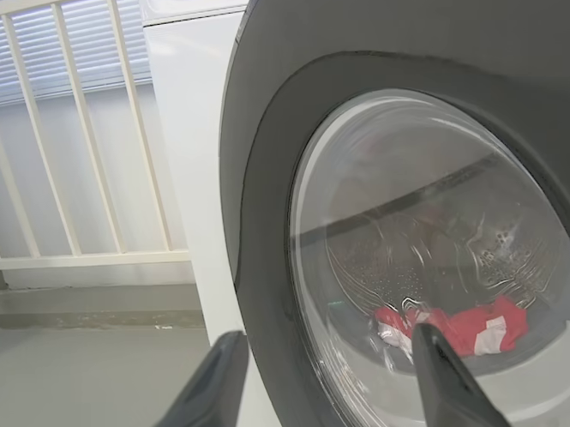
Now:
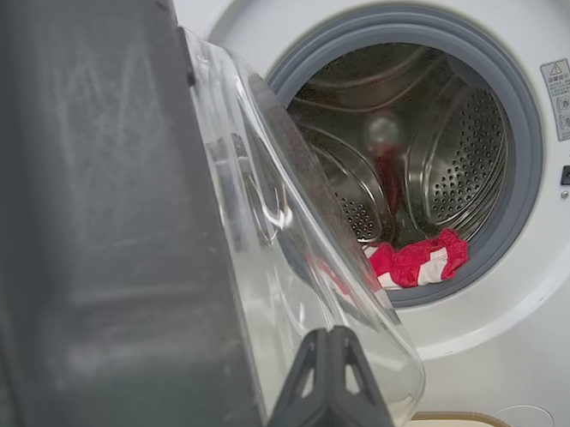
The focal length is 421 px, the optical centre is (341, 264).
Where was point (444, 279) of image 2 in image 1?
[503, 350]
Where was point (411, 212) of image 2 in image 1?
[461, 275]
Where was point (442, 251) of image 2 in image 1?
[500, 320]
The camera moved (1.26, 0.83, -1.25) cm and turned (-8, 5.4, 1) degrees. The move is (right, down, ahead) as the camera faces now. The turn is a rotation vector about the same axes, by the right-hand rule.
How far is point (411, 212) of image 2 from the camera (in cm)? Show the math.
In image 1: (461, 275)
Lens distortion: small
With the camera's turn undone = (461, 275) rotated by (8, -5.4, -1) degrees = (419, 215)
Shift in x = 419 - 411 = 8 px, too small to triangulate
Depth by eye ≈ 80.2 cm
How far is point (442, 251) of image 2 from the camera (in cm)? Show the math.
In image 1: (500, 320)
Lens distortion: small
With the camera's turn undone = (500, 320) rotated by (8, -5.4, -1) degrees = (455, 258)
Shift in x = 455 - 442 = 13 px
Pixels from centre = 455 - 341 = 114 px
Depth = (focal length × move right - pixels from centre × move ahead) / shift = (421 × 1.26 - 114 × (-1.25)) / 13 = (530.46 - (-142.5)) / 13 = 672.96 / 13 = 51.8 cm
